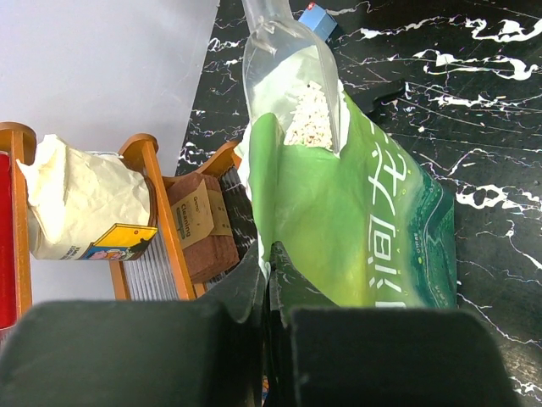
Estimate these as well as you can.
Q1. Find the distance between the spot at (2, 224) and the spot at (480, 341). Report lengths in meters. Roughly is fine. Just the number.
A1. 0.40

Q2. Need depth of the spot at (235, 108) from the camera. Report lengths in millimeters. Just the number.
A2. 572

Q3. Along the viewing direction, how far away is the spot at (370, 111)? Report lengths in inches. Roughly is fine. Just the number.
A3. 16

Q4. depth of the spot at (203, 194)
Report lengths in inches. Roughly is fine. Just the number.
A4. 19

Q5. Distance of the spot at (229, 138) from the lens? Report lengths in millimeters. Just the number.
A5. 571

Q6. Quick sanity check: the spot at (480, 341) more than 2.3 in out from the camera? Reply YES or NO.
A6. NO

